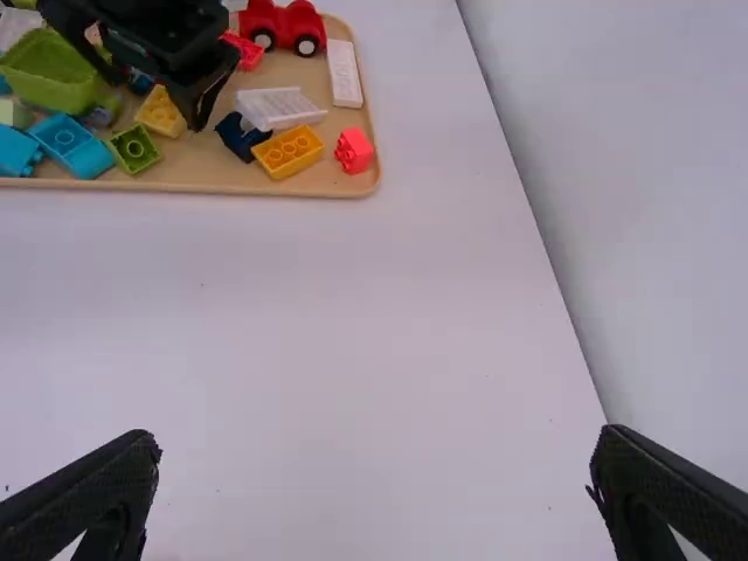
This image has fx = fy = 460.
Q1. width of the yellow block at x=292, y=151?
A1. Approx. 3.9 cm.

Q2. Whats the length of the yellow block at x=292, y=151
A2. Approx. 6.2 cm.

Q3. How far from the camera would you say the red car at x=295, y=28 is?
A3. Approx. 49.8 cm.

